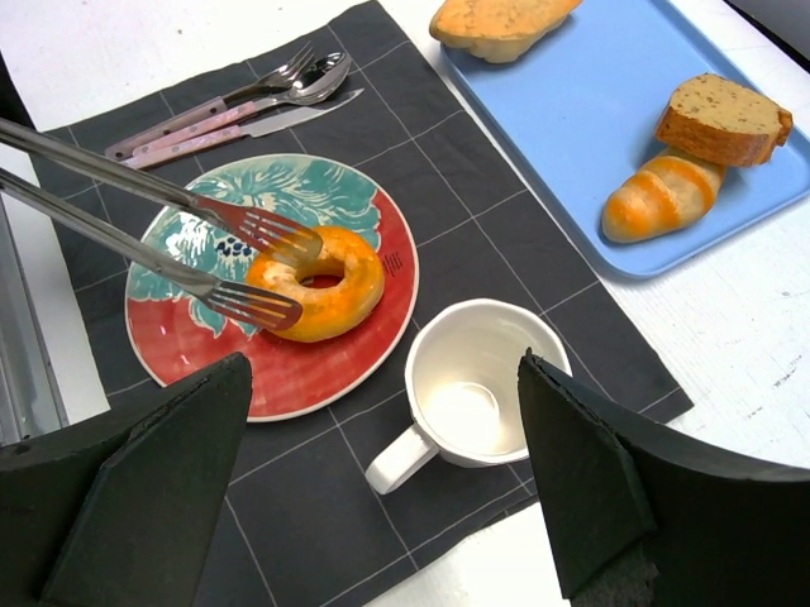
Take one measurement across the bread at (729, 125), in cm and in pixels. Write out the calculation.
True size ≈ 8.4 cm
Edge pixels: (669, 99), (776, 145)
Size in pixels = √((776 − 669)² + (145 − 99)²) = 116 px
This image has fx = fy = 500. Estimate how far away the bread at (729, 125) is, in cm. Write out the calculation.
Depth = focal length × true size / size in pixels = 500 × 8.4 / 116 = 36.2 cm
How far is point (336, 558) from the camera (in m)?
0.318
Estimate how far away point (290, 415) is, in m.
0.329
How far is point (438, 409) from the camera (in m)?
0.333
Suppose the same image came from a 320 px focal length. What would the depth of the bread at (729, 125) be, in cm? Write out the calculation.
Depth = focal length × true size / size in pixels = 320 × 8.4 / 116 = 23.2 cm
